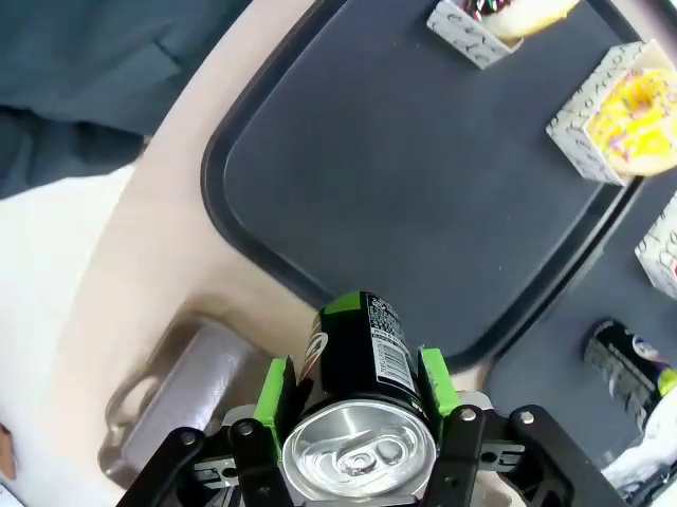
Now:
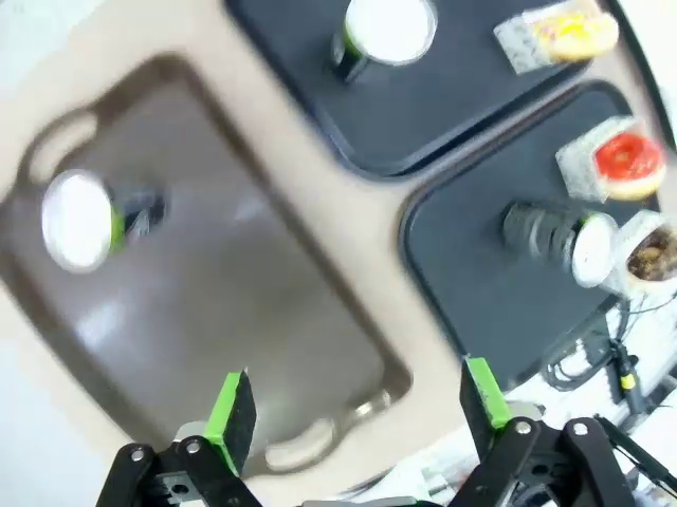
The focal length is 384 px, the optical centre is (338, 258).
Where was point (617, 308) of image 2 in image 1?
out of view
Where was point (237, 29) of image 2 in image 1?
[248, 259]
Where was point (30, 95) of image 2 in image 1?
[79, 353]
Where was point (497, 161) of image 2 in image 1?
[572, 295]
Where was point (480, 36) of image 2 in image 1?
[530, 155]
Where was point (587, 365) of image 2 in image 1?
out of view
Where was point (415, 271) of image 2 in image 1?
hidden
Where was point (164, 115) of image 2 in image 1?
[217, 361]
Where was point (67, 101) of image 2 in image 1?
[118, 358]
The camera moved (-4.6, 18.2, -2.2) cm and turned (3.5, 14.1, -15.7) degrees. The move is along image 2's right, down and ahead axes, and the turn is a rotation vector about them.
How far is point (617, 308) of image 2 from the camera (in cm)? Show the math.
In image 1: out of view, so can't triangulate
Estimated depth ~ 59.4 cm
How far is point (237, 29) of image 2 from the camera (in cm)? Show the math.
In image 1: (248, 259)
Lens distortion: too large to triangulate
Estimated depth ~ 27.3 cm
